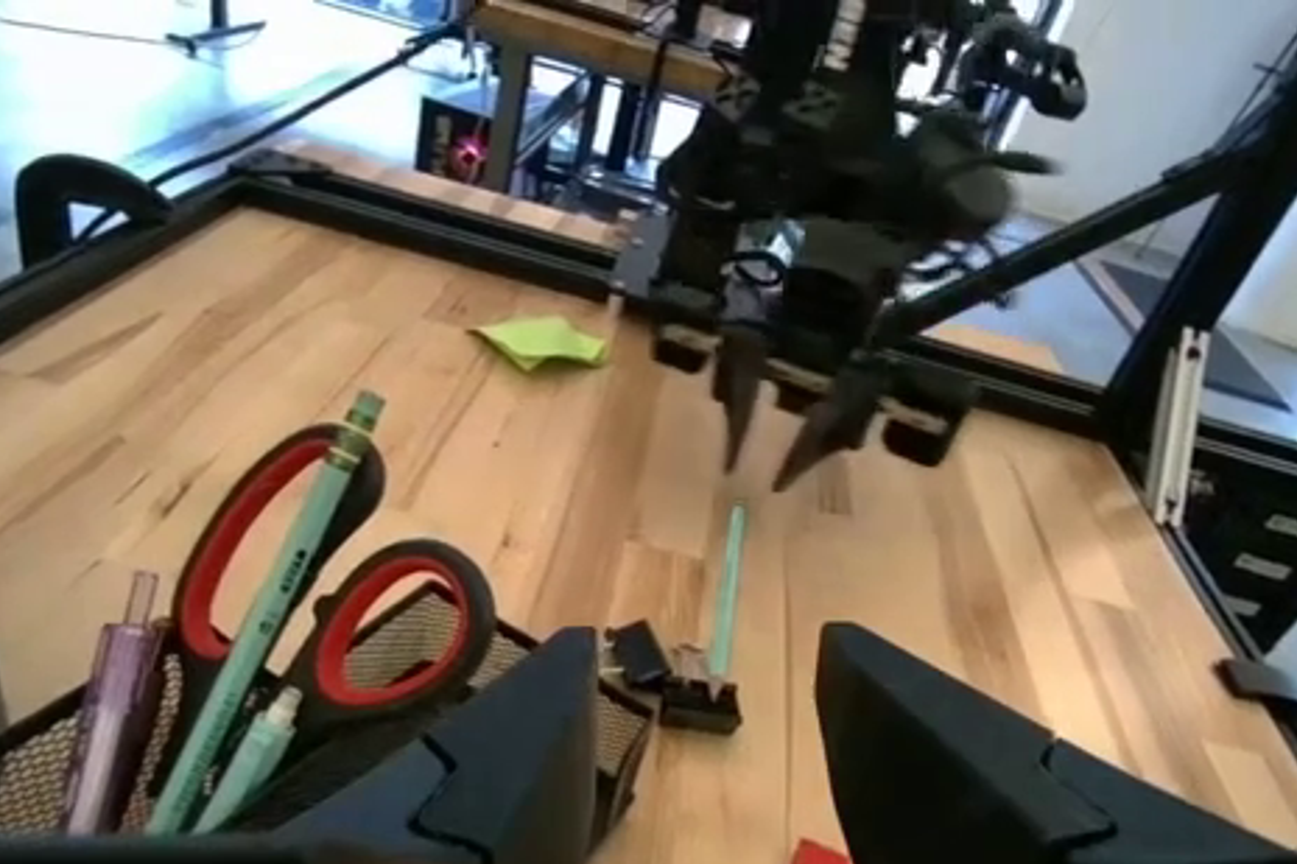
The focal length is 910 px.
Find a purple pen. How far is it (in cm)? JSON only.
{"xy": [113, 725], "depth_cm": 20.8}
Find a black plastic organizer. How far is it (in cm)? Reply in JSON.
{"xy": [26, 784], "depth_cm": 21.2}
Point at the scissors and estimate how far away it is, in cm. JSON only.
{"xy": [342, 700], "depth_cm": 21.5}
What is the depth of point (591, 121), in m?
3.193
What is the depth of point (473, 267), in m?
0.722
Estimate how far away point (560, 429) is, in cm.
55.6
